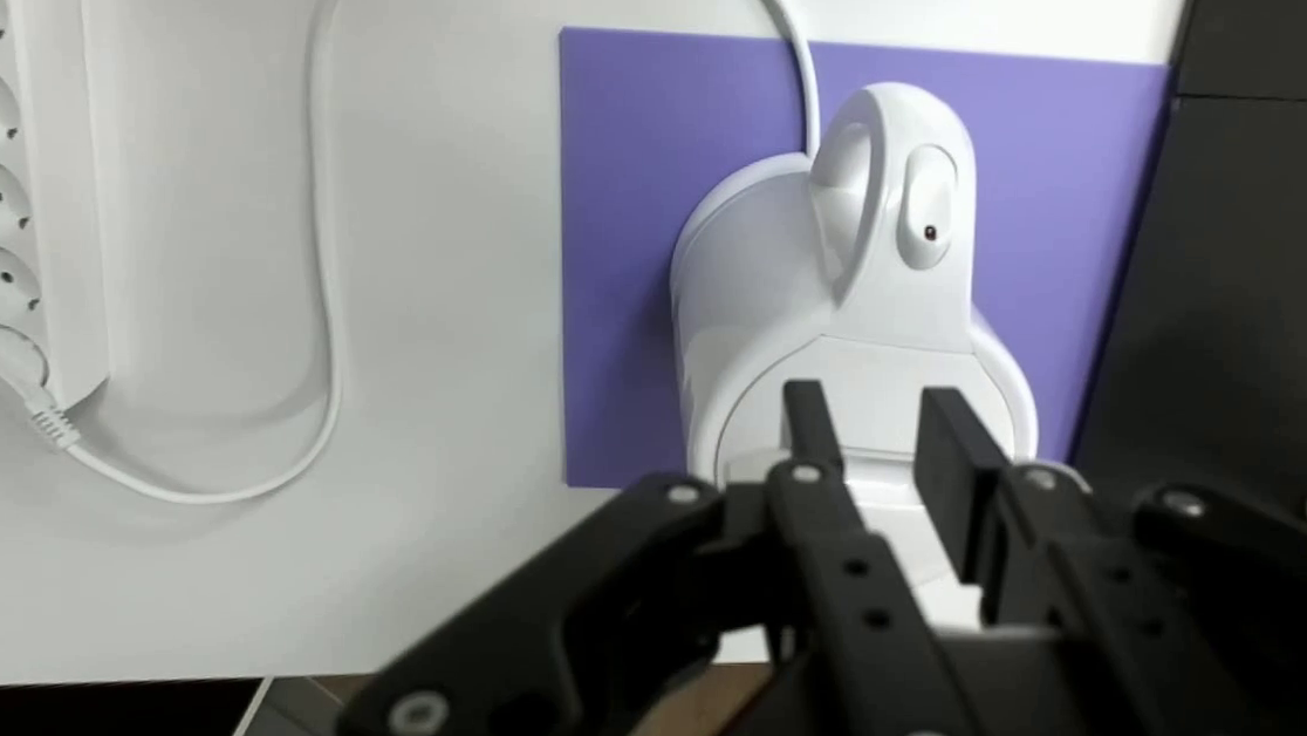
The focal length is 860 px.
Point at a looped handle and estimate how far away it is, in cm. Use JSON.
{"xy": [904, 114], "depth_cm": 27.7}
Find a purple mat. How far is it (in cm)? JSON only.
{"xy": [629, 156], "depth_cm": 42.5}
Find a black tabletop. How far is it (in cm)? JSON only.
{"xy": [1291, 297], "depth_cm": 47.1}
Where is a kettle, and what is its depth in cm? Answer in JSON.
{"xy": [892, 320], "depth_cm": 27.2}
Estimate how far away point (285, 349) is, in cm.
46.5
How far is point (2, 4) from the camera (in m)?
0.354
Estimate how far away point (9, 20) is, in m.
0.357
